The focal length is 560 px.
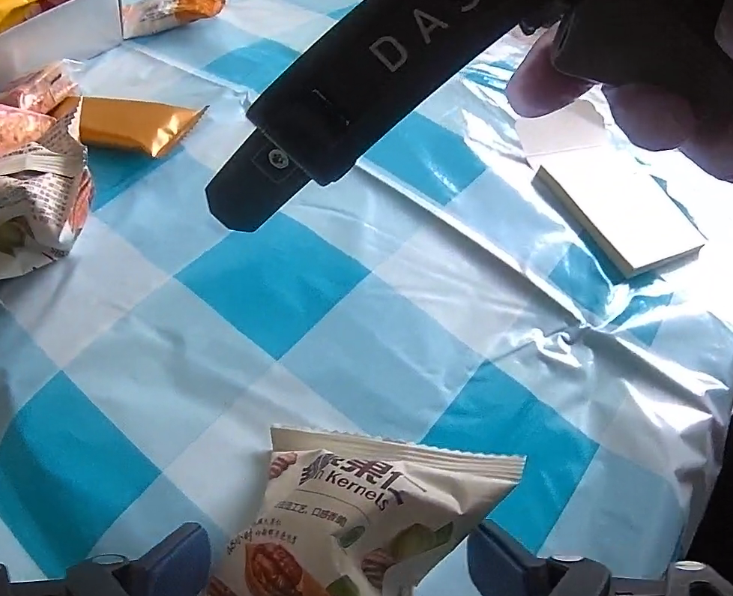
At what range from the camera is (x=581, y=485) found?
18.5cm

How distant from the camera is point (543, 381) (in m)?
0.21

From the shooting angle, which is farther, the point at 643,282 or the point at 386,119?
the point at 643,282

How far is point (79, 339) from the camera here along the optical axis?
0.620 feet

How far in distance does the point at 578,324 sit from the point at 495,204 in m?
0.07

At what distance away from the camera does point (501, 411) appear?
19.8cm

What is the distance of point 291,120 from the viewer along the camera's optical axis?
106 millimetres

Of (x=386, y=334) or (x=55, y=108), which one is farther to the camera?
(x=55, y=108)

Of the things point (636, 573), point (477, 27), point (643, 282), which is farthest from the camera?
point (643, 282)

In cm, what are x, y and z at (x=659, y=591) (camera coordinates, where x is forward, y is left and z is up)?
(7.8, -5.2, -4.8)

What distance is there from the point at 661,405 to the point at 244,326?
17.2 centimetres

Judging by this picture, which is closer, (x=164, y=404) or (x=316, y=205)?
(x=164, y=404)

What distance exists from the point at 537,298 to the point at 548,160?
9.7 centimetres

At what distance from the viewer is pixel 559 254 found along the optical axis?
0.25 meters

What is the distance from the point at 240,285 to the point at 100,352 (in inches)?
2.35

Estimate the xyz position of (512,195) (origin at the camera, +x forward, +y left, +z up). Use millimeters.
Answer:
(270, -72, 52)

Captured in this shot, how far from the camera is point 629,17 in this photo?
0.10 metres

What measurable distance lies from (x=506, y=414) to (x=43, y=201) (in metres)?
0.18

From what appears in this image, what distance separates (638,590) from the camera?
0.261 feet

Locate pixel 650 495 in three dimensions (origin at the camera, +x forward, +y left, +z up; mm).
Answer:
(186, -111, -71)

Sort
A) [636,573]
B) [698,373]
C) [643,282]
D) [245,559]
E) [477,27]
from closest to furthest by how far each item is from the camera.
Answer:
[477,27]
[245,559]
[636,573]
[698,373]
[643,282]

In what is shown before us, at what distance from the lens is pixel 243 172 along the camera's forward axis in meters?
0.13

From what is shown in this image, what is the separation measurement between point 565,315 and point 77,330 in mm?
197
